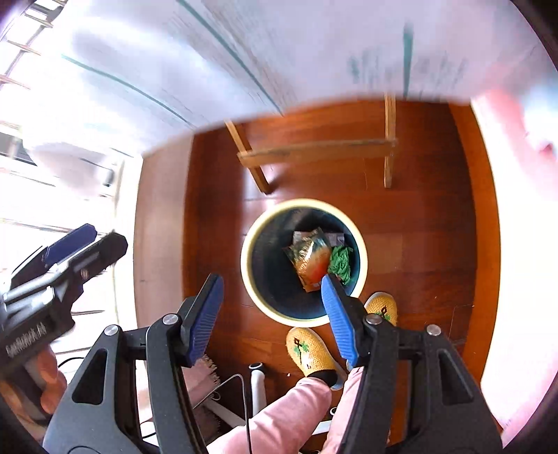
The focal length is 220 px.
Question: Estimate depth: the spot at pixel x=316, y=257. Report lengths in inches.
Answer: 19.4in

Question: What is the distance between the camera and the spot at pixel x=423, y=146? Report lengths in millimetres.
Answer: 515mm

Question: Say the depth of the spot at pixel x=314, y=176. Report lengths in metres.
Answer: 0.629m

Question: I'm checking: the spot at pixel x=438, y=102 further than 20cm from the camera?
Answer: yes

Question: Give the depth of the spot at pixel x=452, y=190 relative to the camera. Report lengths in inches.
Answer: 18.3in

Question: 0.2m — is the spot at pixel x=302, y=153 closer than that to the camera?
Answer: no

